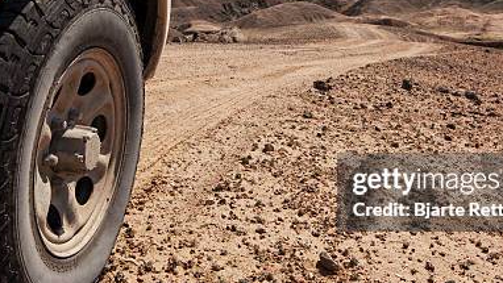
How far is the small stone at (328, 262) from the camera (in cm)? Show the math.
Edge pixels: (316, 265), (340, 266)
Real size: about 12.9 cm
Apparent size = sqrt((340 - 316)^2 + (266 - 265)^2) = 24 px
Focal length: about 540 px
Distance = focal length * real size / apparent size = 540 * 12.9 / 24 = 290.2 cm
